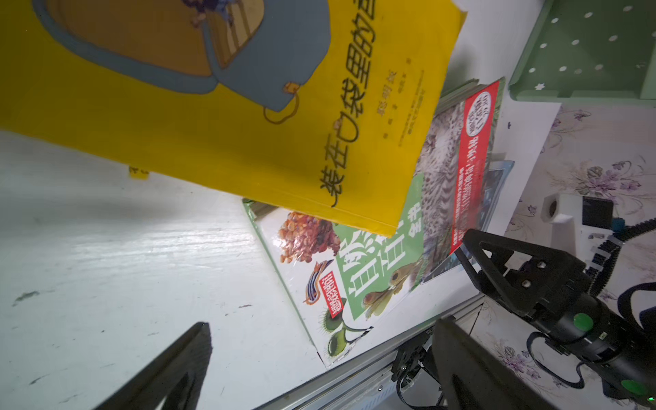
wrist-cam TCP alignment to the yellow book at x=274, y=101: 2.4 cm to the left, then 7.9 cm up
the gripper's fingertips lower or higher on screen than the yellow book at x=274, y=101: lower
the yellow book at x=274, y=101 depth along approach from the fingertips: 5.5 cm
